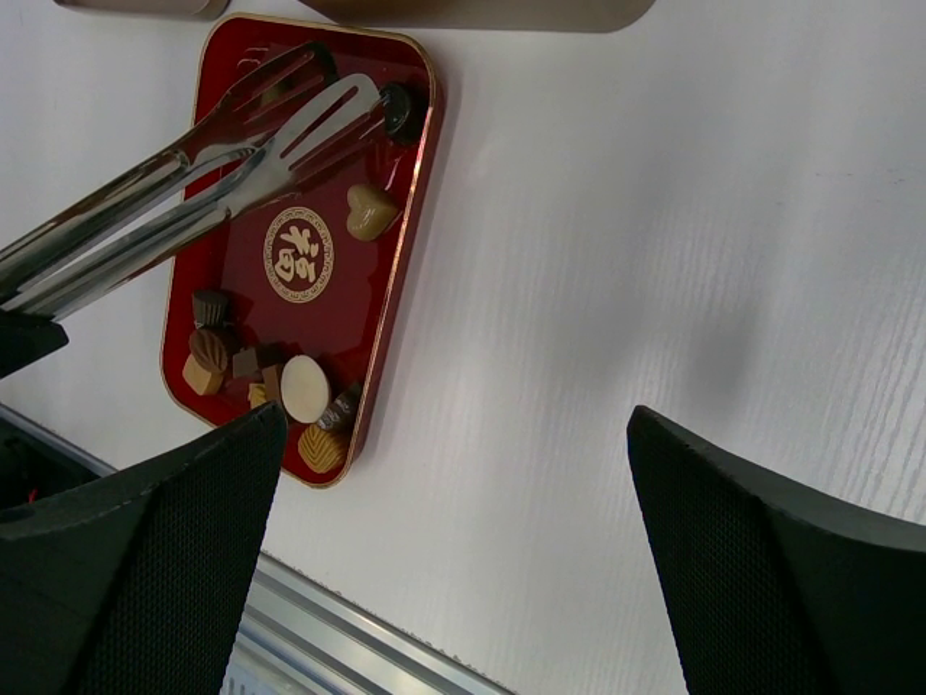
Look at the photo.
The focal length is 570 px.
If a printer prints this photo starting from its bottom edge, which of the tan heart at 374,210 or the chocolate at 339,416 gets printed first?
the chocolate
Suppose you trimmed away the left half of the picture. Would most of the gold emblem at 297,245 remain?
no
